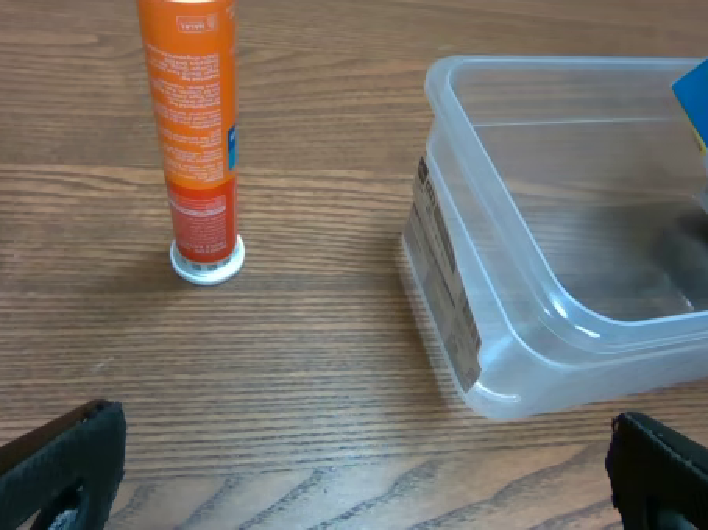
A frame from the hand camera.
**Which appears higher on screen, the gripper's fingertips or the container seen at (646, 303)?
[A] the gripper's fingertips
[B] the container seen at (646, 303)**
B

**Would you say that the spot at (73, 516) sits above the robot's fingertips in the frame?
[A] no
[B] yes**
A

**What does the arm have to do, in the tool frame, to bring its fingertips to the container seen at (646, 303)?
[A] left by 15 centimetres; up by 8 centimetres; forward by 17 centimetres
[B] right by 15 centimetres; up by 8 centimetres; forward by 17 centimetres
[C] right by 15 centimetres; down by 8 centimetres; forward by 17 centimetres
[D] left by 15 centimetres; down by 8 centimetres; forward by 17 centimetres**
C

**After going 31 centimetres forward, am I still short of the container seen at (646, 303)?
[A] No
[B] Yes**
A

